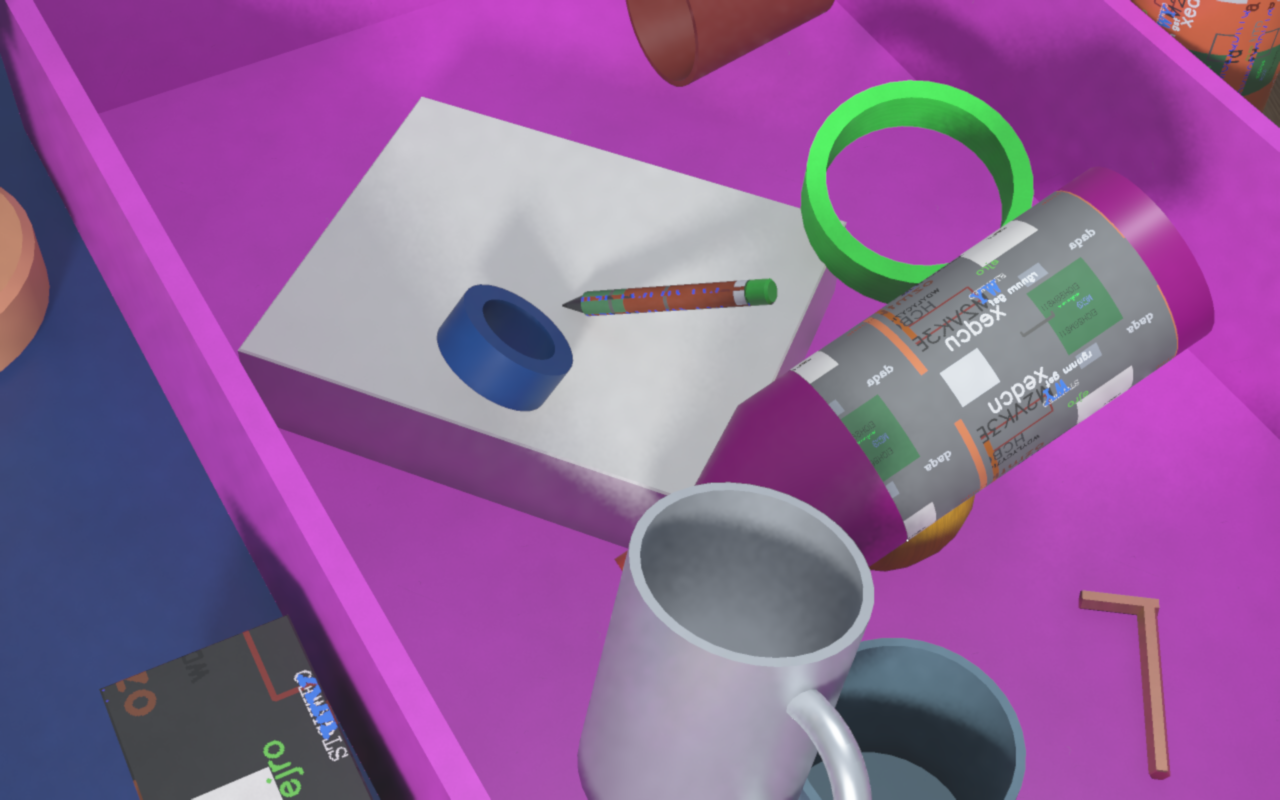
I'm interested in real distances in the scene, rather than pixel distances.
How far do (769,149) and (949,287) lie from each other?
0.27 meters

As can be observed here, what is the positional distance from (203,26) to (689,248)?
0.890ft

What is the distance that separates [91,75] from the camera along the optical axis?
0.81 m

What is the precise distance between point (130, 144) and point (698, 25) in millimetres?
269

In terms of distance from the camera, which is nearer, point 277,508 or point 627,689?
point 627,689

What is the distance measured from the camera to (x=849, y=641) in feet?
1.51

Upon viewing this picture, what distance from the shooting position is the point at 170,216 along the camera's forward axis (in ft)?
2.58

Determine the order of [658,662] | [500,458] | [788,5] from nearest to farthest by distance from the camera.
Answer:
[658,662] < [500,458] < [788,5]

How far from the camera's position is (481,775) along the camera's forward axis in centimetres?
61.8

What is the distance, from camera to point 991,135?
72.0 centimetres

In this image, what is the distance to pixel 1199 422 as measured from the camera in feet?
2.40

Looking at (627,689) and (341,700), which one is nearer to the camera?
(627,689)

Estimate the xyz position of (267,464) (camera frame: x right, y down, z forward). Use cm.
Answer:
(-11.8, 2.0, 55.6)

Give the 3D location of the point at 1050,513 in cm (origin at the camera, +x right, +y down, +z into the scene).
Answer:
(16.3, 4.5, 69.9)

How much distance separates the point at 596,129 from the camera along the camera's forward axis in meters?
0.83

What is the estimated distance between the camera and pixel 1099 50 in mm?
734

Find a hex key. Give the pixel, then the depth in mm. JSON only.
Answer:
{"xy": [1148, 669], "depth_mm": 647}

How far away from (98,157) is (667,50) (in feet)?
1.04

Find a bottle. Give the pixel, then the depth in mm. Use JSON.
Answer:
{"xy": [974, 365], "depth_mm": 559}
